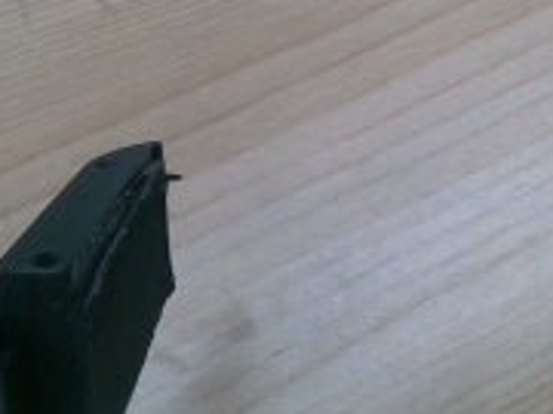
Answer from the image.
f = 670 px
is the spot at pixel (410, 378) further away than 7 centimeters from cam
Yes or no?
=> yes
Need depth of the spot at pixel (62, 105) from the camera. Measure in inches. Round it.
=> About 7 inches.
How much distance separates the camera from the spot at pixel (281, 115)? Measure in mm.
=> It's about 168 millimeters away.
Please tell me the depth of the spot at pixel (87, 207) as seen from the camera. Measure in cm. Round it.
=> 8 centimeters or so.
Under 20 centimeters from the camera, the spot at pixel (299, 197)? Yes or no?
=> yes
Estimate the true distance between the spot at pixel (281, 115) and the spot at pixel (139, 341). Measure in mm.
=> Around 89 millimeters.
